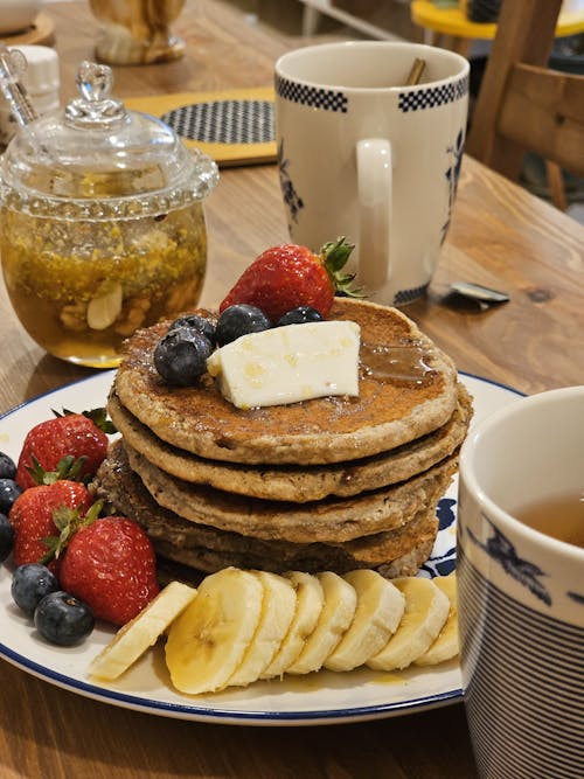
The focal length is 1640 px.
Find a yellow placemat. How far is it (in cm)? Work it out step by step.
Pixel: (219, 122)
Edges: (124, 99), (273, 134)
Apparent span = √((273 − 124)² + (134 − 99)²) = 153 px
Real span ≈ 8.9 cm
Depth = focal length × real span ÷ apparent span = 1640 × 8.9 ÷ 153 = 95.4 cm
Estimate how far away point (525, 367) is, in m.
0.692
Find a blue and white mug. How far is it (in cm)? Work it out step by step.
Pixel: (372, 155)
Edges: (355, 41), (395, 303)
Apparent span = √((395 − 355)² + (303 − 41)²) = 265 px
Real span ≈ 11.5 cm
Depth = focal length × real span ÷ apparent span = 1640 × 11.5 ÷ 265 = 71.2 cm
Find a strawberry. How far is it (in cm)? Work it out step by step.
Pixel: (293, 279)
Edges: (221, 303), (353, 275)
Apparent span = √((353 − 221)² + (303 − 275)²) = 135 px
Real span ≈ 4.8 cm
Depth = focal length × real span ÷ apparent span = 1640 × 4.8 ÷ 135 = 58.3 cm
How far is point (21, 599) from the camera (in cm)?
51.2
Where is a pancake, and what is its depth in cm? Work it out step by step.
Pixel: (297, 475)
Edges: (132, 447), (461, 440)
Apparent span = √((461 − 132)² + (447 − 440)²) = 329 px
Real span ≈ 10.4 cm
Depth = focal length × real span ÷ apparent span = 1640 × 10.4 ÷ 329 = 51.8 cm
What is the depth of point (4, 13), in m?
1.090
